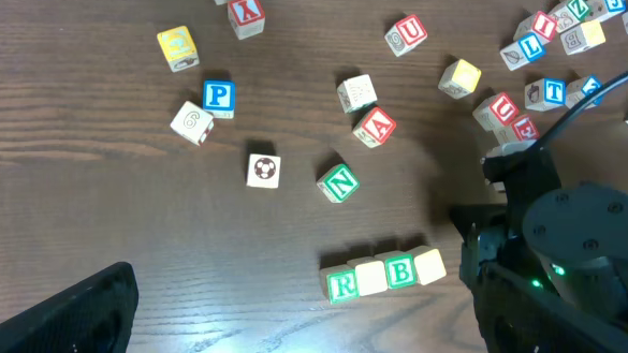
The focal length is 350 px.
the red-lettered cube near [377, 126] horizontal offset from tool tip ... 8 centimetres to the right
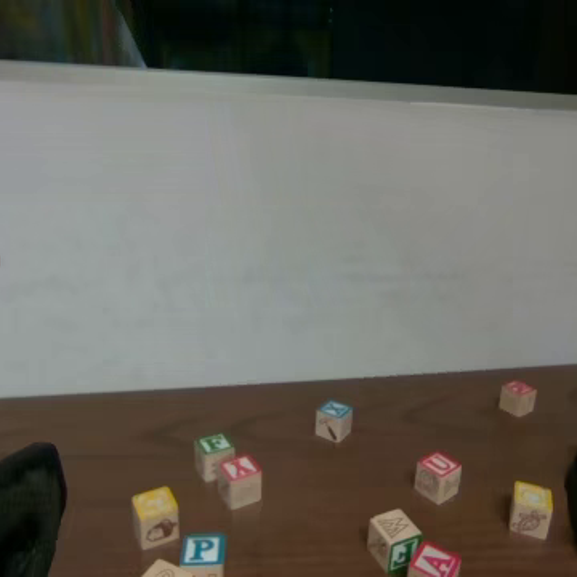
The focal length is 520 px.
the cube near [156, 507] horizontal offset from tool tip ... 12 centimetres to the left
